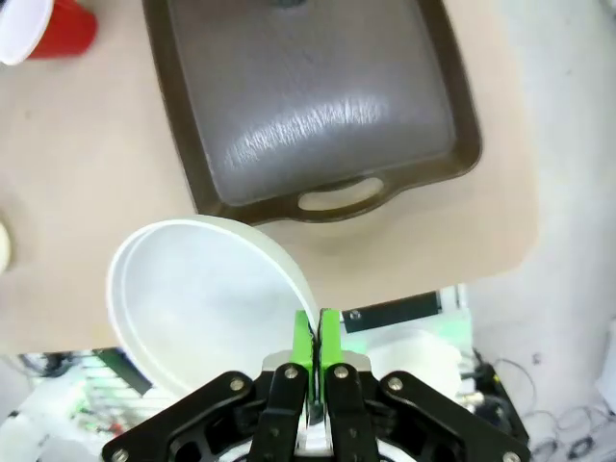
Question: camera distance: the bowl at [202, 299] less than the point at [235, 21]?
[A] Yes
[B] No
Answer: [A] Yes

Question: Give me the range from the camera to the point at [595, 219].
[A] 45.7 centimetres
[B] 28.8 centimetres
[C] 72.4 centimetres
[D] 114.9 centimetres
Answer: [D] 114.9 centimetres

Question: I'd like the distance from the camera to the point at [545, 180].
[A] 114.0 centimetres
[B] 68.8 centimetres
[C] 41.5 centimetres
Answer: [A] 114.0 centimetres

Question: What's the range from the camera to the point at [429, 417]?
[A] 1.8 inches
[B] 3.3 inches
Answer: [B] 3.3 inches

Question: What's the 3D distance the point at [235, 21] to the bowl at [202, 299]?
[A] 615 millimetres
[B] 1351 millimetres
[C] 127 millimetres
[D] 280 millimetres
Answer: [D] 280 millimetres

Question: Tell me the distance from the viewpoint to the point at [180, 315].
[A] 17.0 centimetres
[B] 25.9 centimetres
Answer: [A] 17.0 centimetres

